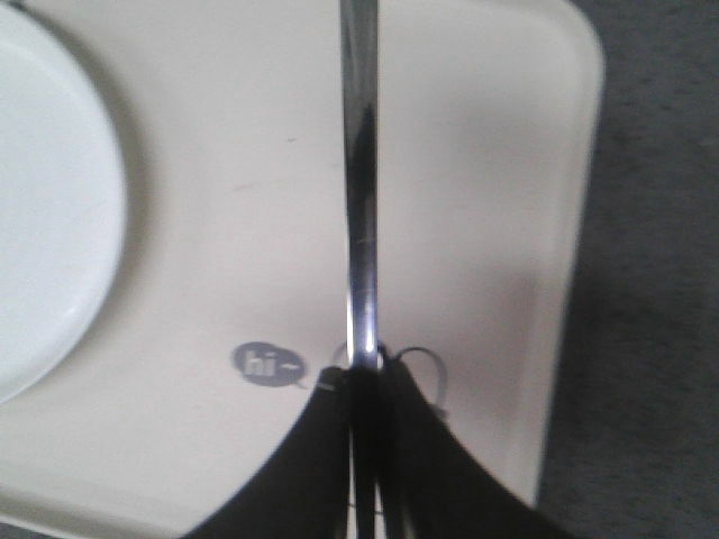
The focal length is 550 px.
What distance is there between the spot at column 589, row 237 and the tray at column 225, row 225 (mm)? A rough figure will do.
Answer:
Straight line: 155 millimetres.
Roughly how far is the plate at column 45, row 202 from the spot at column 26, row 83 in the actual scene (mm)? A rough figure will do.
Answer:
~52 millimetres
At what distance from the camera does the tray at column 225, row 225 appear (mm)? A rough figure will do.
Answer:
238 millimetres, roughly.
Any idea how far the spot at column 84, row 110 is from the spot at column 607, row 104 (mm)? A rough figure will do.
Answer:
It comes to 219 millimetres.
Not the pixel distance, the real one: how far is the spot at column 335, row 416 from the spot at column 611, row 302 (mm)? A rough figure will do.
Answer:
Around 179 millimetres.
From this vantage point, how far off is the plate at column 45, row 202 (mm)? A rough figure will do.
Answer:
Looks like 237 millimetres.
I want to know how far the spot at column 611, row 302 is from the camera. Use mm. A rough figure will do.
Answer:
About 232 millimetres.
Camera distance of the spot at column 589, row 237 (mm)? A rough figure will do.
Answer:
Looks like 234 millimetres.
